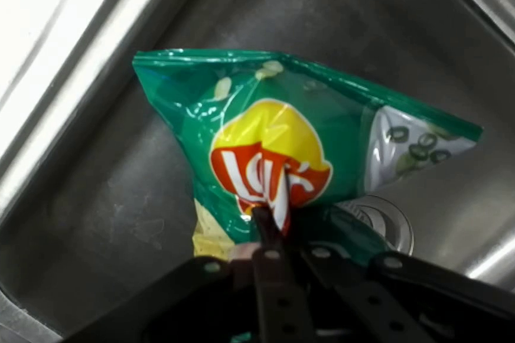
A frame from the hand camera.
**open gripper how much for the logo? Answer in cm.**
~4 centimeters

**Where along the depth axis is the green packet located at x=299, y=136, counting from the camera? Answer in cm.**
~14 centimeters

